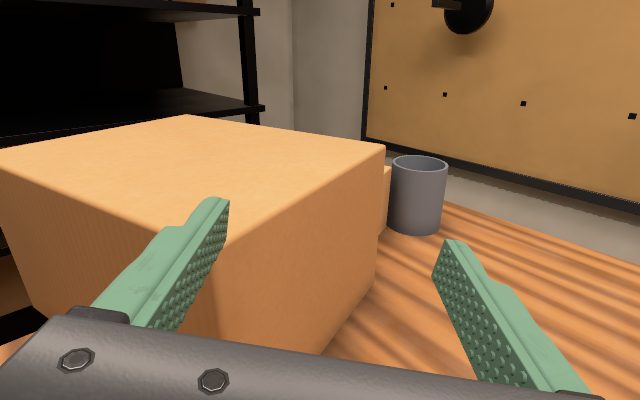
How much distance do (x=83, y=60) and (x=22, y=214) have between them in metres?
1.916

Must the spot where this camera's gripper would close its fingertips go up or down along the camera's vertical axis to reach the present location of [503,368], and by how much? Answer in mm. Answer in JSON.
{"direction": "down", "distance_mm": 29}

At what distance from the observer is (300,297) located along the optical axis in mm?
338

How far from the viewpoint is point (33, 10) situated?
1352 millimetres

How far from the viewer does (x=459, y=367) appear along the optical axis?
40.4 centimetres

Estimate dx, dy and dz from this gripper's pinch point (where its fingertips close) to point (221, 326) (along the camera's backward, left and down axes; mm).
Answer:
(-95, 75, 72)

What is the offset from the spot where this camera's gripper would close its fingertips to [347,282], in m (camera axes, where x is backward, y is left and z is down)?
(-0.288, -0.028, 0.086)

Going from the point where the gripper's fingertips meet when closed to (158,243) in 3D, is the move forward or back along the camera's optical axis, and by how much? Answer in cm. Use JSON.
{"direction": "back", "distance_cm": 4.5}

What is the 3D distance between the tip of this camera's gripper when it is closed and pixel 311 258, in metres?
0.193

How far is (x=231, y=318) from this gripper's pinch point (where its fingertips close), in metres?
0.140

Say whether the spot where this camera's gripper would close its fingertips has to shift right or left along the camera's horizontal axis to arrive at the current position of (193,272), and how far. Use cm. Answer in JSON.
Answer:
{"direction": "left", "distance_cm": 4.5}

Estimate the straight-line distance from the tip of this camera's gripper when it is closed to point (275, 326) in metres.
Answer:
0.188

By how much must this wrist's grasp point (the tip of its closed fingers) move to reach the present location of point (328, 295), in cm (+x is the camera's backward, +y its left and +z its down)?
(-24.4, -0.3, 9.0)

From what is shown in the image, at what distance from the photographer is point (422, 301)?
0.507m

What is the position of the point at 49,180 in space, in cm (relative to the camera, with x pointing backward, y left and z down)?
(-32.4, 24.8, -1.8)

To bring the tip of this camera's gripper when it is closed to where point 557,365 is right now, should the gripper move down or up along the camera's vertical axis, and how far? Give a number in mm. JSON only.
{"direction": "down", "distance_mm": 25}

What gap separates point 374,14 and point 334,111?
737mm

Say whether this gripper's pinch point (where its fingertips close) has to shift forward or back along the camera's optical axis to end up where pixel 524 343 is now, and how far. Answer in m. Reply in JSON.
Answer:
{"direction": "back", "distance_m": 0.056}

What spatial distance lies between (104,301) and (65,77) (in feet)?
7.450

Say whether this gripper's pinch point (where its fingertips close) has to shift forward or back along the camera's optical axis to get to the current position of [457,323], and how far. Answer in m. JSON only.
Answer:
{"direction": "back", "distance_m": 0.027}
